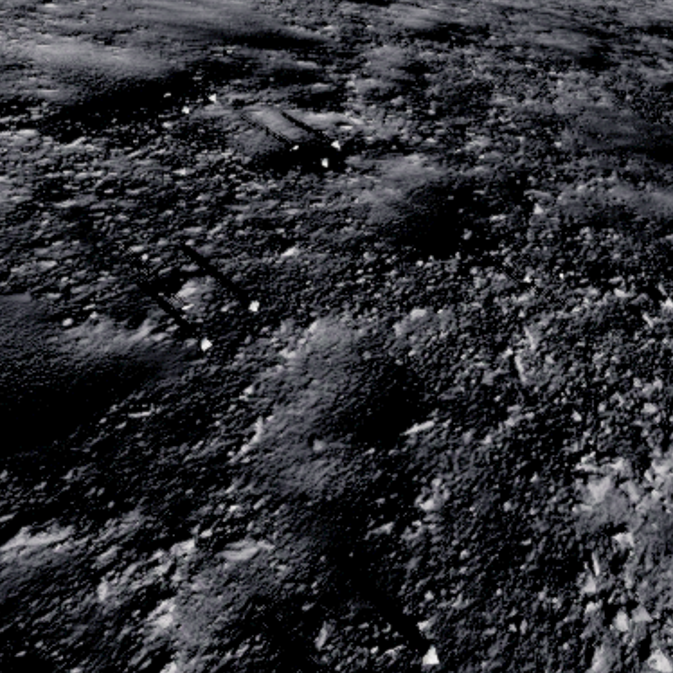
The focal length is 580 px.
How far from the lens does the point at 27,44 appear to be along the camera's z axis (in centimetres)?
401

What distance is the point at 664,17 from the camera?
10116 mm

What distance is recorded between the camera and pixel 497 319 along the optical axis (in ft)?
9.14

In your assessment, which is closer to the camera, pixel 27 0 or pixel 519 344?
pixel 519 344

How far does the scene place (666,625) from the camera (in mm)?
1808

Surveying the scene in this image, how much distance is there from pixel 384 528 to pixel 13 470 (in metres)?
1.15

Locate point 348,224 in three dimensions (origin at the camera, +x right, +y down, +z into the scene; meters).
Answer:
(0.08, -0.65, 3.23)

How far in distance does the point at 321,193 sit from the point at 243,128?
815mm

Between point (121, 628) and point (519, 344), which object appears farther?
point (519, 344)

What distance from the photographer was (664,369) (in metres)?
2.67

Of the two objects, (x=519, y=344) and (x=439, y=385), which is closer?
(x=439, y=385)

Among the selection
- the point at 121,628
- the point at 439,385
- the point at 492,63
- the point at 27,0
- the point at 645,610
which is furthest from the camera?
the point at 492,63

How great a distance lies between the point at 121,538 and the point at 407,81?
439 centimetres

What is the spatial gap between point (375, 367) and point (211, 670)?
1.18m

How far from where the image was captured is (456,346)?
2613mm

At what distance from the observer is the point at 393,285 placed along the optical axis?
2.88 m

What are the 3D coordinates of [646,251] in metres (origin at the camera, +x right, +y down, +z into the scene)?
(2.05, -0.56, 3.47)

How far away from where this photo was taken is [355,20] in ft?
19.3

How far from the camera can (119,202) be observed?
3.10 metres

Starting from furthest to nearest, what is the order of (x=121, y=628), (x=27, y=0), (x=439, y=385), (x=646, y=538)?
(x=27, y=0) > (x=439, y=385) > (x=646, y=538) > (x=121, y=628)

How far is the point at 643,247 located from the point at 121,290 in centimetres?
307

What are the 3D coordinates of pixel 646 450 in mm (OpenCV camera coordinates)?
(1302, 476, 2296)

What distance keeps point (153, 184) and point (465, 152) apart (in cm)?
222
